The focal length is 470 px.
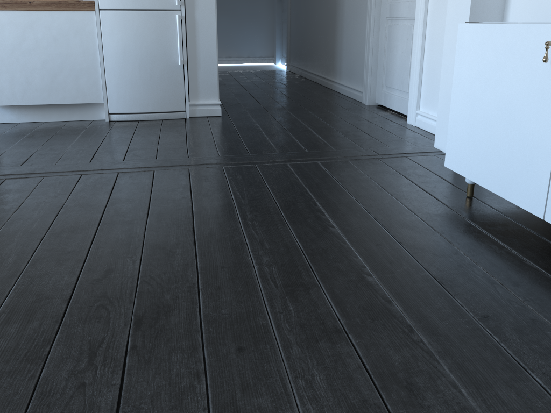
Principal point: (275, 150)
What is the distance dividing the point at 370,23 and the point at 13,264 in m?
3.46

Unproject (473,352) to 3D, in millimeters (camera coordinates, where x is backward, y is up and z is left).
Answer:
(-1092, -467, -456)

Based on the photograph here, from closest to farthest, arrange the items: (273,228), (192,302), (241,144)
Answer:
(192,302)
(273,228)
(241,144)

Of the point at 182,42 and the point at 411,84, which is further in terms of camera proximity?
the point at 182,42

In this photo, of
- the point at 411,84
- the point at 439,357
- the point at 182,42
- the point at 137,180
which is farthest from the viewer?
the point at 182,42

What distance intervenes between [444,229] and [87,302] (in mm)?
1224

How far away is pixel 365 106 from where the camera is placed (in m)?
4.26

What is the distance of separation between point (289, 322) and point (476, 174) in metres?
1.06

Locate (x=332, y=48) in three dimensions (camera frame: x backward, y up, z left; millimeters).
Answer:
(-5308, 1136, -636)

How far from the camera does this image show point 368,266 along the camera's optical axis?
4.85 feet

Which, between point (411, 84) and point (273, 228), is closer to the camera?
point (273, 228)

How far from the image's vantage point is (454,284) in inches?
54.2

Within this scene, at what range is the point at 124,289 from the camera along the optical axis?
1346 mm

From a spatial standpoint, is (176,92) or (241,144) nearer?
(241,144)

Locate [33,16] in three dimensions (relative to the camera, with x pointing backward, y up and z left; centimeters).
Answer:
(-332, 93, 170)

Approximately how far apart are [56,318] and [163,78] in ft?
8.45

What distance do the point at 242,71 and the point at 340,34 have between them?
2.58 metres

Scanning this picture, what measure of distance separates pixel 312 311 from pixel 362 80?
137 inches

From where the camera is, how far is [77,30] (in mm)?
3400

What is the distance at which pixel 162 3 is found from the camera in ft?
11.3

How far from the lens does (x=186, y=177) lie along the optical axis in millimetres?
2317

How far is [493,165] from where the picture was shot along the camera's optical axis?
5.78ft

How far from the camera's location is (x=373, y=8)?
13.5 ft
